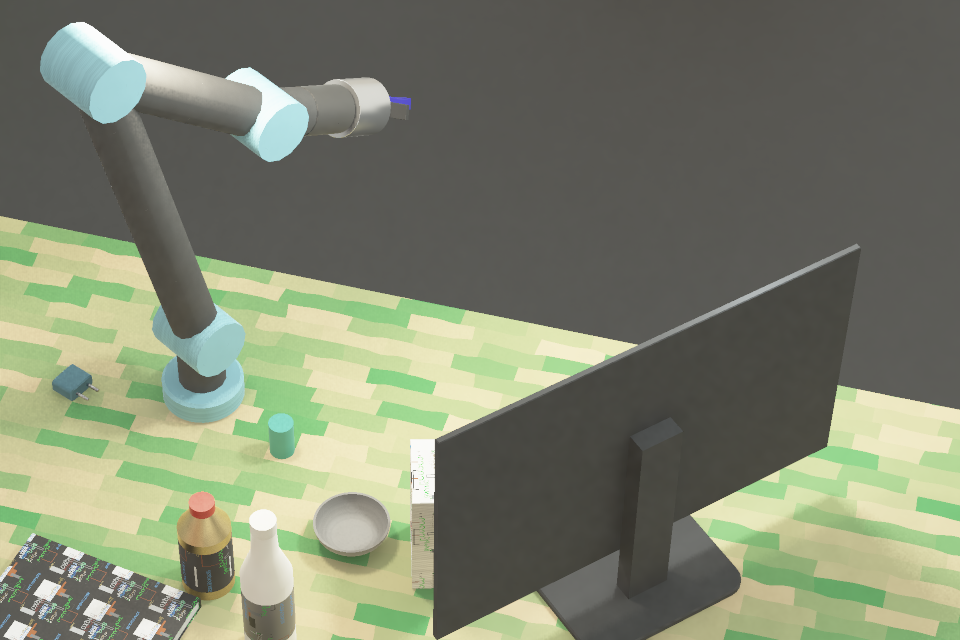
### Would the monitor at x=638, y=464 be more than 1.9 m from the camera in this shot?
Yes.

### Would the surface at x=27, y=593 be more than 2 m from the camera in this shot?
Yes.

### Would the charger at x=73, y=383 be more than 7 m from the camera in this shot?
No.

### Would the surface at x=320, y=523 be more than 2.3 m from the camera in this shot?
Yes.

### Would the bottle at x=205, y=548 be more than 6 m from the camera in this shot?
No.

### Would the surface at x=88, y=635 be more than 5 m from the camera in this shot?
No.

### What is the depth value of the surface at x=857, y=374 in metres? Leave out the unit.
4.3

